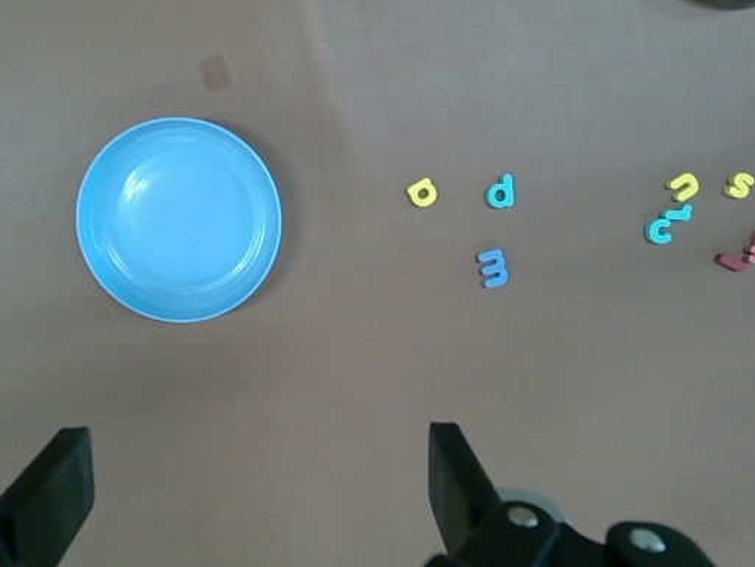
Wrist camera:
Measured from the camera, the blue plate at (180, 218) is 56.5 cm away.
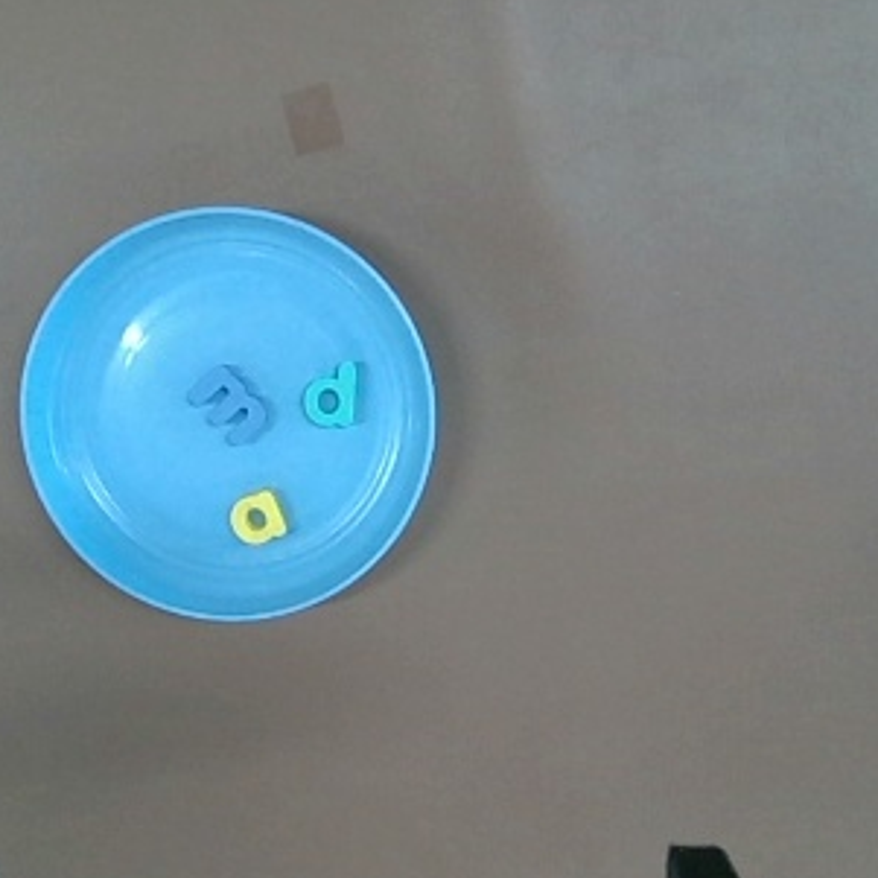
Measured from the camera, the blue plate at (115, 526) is 56.0 cm away.
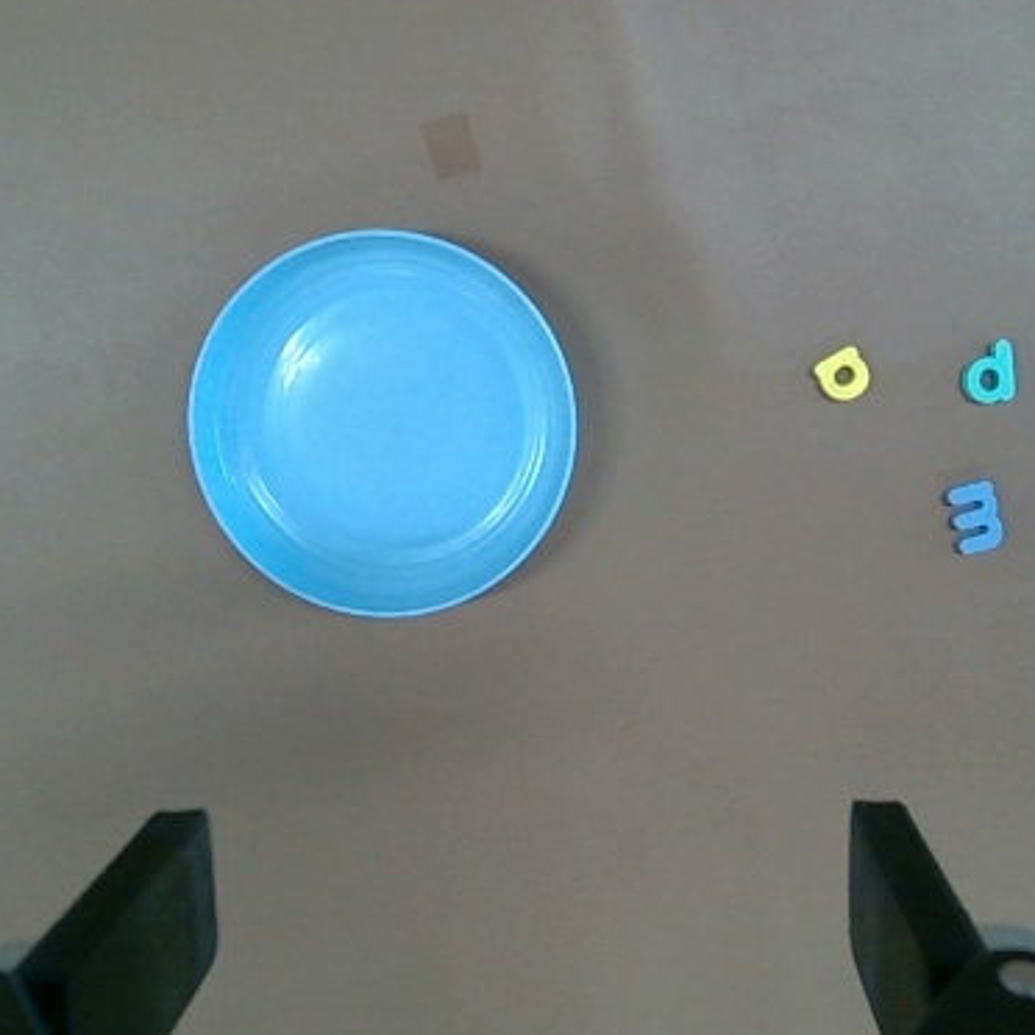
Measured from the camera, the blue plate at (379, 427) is 56.7 cm away.
